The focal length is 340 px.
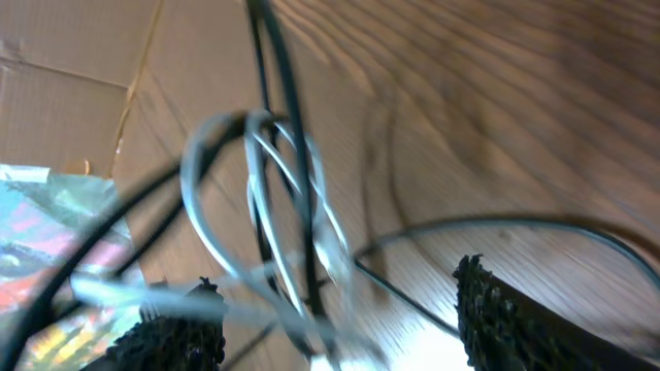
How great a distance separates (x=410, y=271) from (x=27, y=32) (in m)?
0.680

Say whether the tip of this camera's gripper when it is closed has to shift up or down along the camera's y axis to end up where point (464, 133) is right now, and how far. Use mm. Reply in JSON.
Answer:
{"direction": "up", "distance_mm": 65}

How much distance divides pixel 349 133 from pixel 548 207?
14.3 cm

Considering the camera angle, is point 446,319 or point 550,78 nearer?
point 550,78

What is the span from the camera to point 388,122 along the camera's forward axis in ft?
0.781

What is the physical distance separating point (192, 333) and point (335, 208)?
0.620 ft

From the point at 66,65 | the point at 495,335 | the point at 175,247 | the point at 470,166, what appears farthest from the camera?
the point at 66,65

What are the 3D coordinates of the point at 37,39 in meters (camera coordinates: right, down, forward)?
(-0.468, -0.234, 0.536)

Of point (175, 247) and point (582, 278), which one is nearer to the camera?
point (582, 278)

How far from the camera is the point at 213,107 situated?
41.6cm

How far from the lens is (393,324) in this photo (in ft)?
0.736

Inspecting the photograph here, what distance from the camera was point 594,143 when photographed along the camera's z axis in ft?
0.517

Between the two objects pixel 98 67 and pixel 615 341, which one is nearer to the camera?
pixel 615 341

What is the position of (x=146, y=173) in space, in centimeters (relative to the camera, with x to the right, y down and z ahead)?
(-30.5, -1.8, 56.4)

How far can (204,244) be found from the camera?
40.7cm

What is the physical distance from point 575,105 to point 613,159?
3.1 cm

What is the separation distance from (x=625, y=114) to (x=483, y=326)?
145mm

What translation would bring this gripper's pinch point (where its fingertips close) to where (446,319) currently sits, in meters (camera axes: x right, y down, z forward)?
(0.072, 0.047, 0.105)

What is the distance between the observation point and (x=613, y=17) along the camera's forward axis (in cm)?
15.6

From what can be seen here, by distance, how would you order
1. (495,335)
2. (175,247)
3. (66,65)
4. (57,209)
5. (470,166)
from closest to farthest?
(495,335) < (470,166) < (175,247) < (66,65) < (57,209)

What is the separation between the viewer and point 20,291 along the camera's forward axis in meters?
0.783

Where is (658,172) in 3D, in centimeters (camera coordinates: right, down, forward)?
(14.2, -0.5, 14.2)

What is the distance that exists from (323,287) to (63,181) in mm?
686

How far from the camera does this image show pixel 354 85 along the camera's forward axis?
26.3 centimetres

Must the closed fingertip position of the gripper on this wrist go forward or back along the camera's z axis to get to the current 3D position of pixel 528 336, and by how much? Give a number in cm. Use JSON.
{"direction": "back", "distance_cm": 3.0}

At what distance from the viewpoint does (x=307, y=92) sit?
298 mm

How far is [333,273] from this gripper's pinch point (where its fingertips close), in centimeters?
17.3
